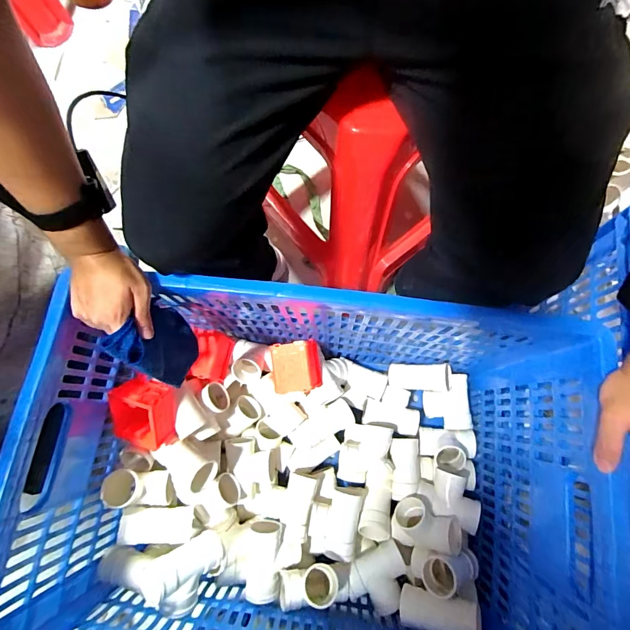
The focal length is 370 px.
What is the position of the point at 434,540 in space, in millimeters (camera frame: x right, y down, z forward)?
(193, 365, 603)

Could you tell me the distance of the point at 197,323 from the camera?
26.47 inches

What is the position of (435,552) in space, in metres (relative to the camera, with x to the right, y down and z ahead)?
(0.194, 0.383, 0.600)

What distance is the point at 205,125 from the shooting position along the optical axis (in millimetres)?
329

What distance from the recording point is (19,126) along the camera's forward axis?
0.29 meters

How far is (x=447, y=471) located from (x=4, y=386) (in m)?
0.73

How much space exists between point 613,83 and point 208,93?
0.34 meters

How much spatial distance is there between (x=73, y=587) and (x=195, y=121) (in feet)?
2.06

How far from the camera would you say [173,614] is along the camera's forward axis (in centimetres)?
52.8

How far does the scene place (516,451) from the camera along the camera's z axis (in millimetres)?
584

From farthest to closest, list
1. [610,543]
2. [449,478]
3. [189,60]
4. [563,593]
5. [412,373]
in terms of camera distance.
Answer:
1. [412,373]
2. [449,478]
3. [563,593]
4. [610,543]
5. [189,60]

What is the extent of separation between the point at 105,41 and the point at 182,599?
1361mm

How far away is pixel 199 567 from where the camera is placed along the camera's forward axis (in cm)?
55.1

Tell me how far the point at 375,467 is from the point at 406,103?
0.58 meters

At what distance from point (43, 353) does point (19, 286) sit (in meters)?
0.20

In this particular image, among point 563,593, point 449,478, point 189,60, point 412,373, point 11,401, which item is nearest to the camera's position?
point 189,60

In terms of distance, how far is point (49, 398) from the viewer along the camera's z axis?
0.45 m

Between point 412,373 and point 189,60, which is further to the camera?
point 412,373

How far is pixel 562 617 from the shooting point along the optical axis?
17.04 inches

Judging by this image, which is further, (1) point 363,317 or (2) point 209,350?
(2) point 209,350

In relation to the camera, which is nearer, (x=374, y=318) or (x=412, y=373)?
(x=374, y=318)

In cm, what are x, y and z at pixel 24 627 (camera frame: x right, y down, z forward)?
(-34.0, 36.6, 43.6)

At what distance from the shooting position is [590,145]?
32.9cm
